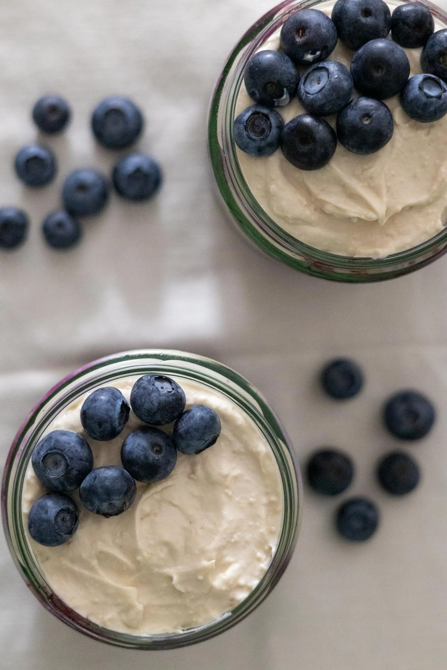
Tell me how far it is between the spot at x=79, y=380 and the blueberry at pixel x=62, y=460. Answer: 0.034 metres
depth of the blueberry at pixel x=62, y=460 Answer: 0.247 metres
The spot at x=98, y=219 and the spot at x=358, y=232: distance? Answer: 0.091 metres
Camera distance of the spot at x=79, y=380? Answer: 0.275 metres
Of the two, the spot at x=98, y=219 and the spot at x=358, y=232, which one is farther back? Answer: The spot at x=98, y=219
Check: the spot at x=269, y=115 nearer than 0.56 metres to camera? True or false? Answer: True
